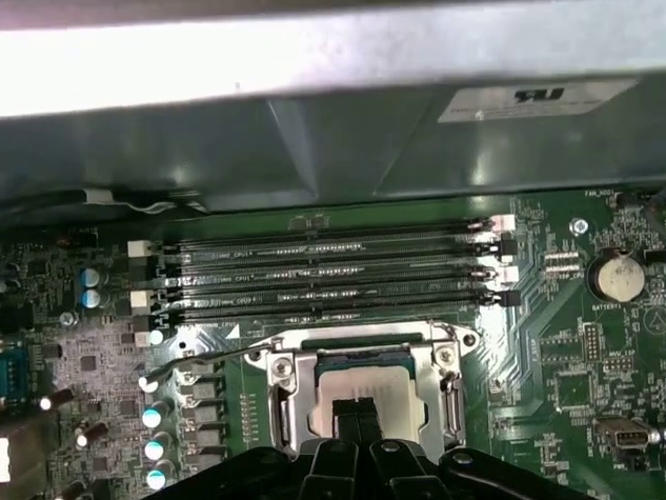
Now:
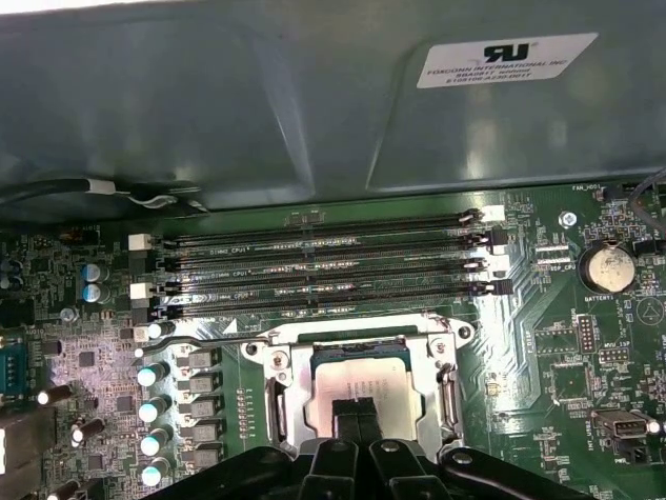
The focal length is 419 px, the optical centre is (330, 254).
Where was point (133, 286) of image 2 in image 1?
[133, 294]
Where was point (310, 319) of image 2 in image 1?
[314, 325]
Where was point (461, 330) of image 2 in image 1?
[466, 337]
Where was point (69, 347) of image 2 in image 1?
[70, 351]
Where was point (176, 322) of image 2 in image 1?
[178, 327]
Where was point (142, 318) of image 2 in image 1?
[143, 325]
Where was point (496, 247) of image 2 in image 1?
[504, 257]
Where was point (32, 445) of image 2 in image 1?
[36, 449]
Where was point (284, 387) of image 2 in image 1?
[288, 393]
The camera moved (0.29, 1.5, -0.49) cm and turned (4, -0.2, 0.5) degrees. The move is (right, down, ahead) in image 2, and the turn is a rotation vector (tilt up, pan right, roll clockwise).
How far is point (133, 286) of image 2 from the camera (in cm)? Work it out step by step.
In image 1: (133, 294)
Lens distortion: small
Corrected for the turn = (133, 294) rotated by (-4, 0.2, -0.5) degrees = (133, 325)
Shift in y = 325 − 286 = 39 px
Pixels from centre = 325 − 254 = 71 px
Depth = (focal length × move down − pixels from centre × move ahead) ÷ shift = (419 × 1.5 − 71 × (-0.49)) ÷ 39 = (628.5 − (-34.79)) ÷ 39 = 663.29 ÷ 39 = 17.0 cm
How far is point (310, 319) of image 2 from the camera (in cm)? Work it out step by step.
In image 1: (314, 325)
Lens distortion: small
Corrected for the turn = (314, 325) rotated by (-4, 0.2, -0.5) degrees = (316, 356)
Shift in y = 356 − 319 = 37 px
Pixels from centre = 356 − 254 = 102 px
Depth = (focal length × move down − pixels from centre × move ahead) ÷ shift = (419 × 1.5 − 102 × (-0.49)) ÷ 37 = (628.5 − (-49.98)) ÷ 37 = 678.48 ÷ 37 = 18.3 cm
